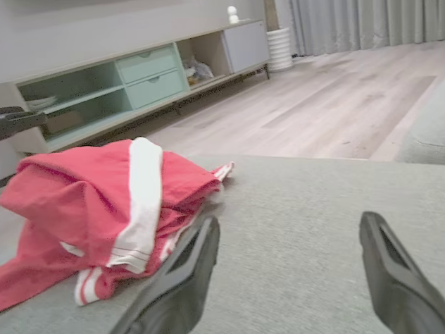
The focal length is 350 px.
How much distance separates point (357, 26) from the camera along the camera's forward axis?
3.494 m

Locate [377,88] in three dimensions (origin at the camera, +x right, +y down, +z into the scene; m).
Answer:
(0.945, -0.486, 2.048)

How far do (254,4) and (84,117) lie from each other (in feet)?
6.686

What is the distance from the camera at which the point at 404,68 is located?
2.364 metres

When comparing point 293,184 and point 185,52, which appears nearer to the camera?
point 293,184

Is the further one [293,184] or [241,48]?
[241,48]

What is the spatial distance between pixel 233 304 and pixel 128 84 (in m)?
2.147

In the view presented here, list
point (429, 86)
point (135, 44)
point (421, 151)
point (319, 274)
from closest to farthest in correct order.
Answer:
point (319, 274), point (421, 151), point (429, 86), point (135, 44)

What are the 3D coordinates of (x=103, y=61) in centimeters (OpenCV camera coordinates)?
(-63.0, -56.6, 207.9)

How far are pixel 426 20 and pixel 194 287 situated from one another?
12.455 feet

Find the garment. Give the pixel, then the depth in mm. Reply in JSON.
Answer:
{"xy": [100, 198], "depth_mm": 311}

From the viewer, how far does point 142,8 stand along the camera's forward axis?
2.595 m

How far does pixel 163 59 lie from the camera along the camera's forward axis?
2.378 m

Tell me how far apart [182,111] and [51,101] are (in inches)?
38.62

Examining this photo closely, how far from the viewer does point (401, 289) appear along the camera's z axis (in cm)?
6.9

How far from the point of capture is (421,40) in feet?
10.309

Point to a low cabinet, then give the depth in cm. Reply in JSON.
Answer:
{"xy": [129, 84], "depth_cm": 223.0}

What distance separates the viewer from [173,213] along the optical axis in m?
0.335

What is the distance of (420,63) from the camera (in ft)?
7.895
